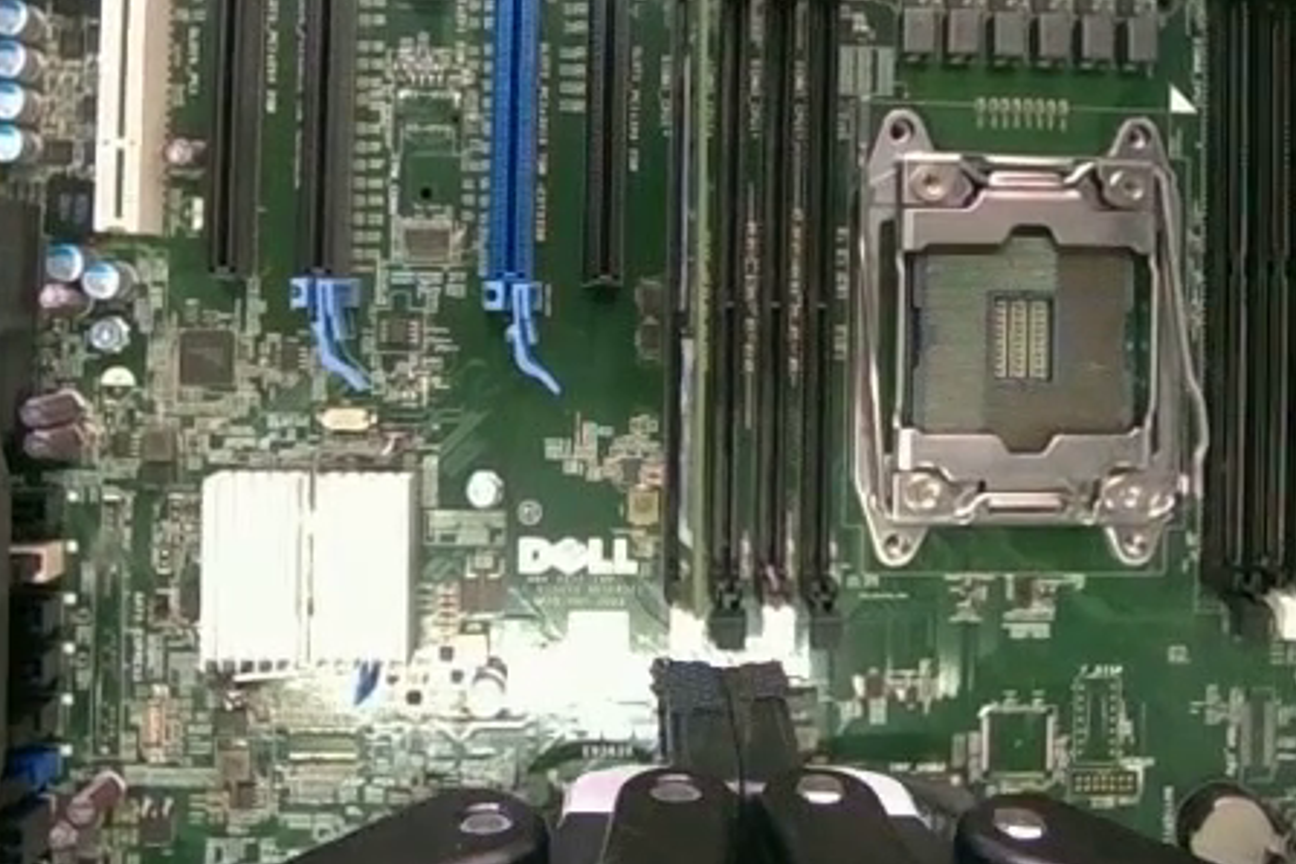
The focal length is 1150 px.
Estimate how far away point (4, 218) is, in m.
0.237
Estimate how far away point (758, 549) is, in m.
0.258
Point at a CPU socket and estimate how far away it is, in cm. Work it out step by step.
Location: (1027, 378)
Opposite edges: (1029, 158), (1029, 523)
Apparent span = 523 - 158 = 365 px
Real span ~ 8.4 cm
Distance = focal length * real span / apparent span = 1150 * 8.4 / 365 = 26.5 cm
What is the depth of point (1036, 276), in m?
0.263
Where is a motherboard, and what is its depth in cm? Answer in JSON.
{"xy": [659, 181], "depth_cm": 26.2}
